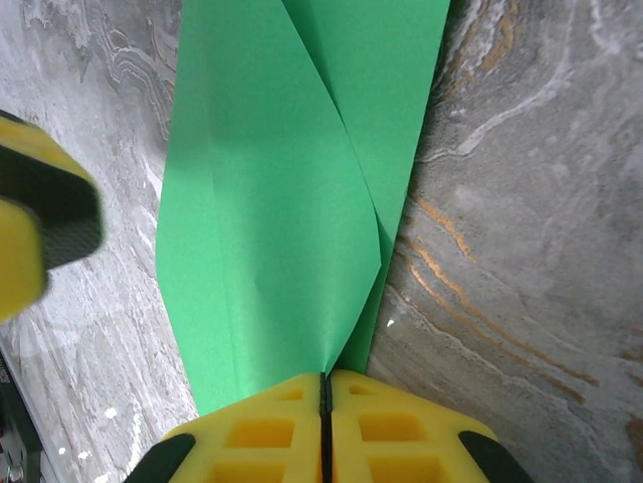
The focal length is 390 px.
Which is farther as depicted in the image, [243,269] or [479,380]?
[243,269]

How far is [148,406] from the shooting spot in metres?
0.168

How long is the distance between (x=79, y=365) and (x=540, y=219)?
24.7 centimetres

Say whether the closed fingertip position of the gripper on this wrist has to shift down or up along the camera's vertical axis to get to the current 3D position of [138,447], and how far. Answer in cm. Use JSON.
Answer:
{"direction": "down", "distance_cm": 6.0}

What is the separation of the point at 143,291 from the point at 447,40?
0.468ft

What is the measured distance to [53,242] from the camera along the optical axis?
0.078 meters

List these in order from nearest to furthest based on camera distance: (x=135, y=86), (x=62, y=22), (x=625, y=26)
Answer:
(x=625, y=26)
(x=135, y=86)
(x=62, y=22)

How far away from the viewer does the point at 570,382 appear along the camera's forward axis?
0.206 ft

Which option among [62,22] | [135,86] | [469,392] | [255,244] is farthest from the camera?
[62,22]

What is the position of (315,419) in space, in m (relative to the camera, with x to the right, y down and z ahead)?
(-0.001, 0.031, 0.068)

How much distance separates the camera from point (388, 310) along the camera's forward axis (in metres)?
0.084

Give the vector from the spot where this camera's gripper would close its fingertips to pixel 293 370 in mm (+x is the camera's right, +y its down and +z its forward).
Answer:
(-8, -3, 7)

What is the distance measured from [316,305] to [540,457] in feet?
0.169

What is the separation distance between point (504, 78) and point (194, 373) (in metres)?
0.127

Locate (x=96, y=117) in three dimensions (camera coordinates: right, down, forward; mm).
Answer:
(-99, -55, 171)

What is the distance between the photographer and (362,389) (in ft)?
0.263

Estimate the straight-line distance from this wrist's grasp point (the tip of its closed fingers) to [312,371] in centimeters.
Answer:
0.6

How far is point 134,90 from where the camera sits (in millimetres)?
147

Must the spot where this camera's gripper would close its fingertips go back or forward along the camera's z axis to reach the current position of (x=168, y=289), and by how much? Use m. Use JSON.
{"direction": "forward", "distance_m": 0.048}

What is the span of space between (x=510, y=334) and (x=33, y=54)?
0.898 feet

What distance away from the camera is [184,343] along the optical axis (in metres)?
0.138

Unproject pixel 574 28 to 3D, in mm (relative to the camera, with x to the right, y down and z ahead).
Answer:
(37, -32, 58)

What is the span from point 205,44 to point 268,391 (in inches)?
3.57

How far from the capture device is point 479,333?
72mm

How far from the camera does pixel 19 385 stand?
1.101 ft

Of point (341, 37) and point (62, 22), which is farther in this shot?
point (62, 22)

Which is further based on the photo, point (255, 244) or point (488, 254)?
point (255, 244)
